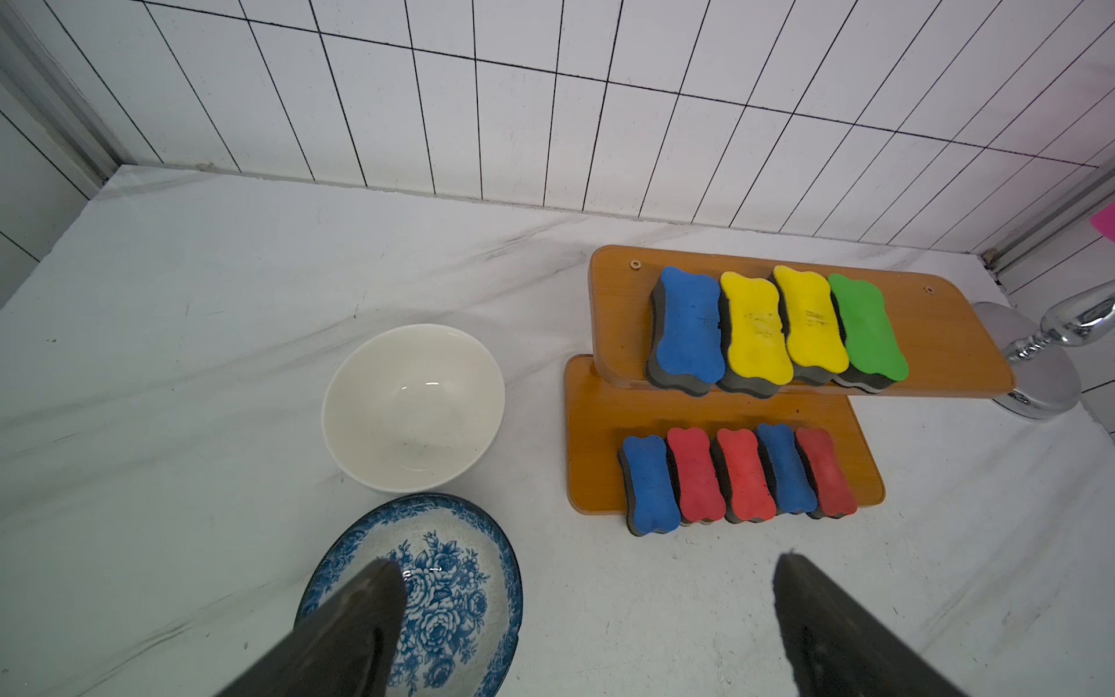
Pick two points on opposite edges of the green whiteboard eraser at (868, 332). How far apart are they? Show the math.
Physical span ≈ 6.9 cm
Edge pixels: (866, 280), (872, 392)
Span in the image = √((872 - 866)² + (392 - 280)²) = 112 px
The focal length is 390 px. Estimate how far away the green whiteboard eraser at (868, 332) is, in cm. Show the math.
Depth = focal length · physical span / span in the image = 390 · 6.9 / 112 = 24.0 cm
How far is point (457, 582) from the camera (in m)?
0.26
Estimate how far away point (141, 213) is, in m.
0.38
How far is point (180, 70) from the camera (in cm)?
37.0
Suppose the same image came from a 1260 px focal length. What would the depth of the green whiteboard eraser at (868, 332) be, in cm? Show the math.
Depth = focal length · physical span / span in the image = 1260 · 6.9 / 112 = 77.6 cm
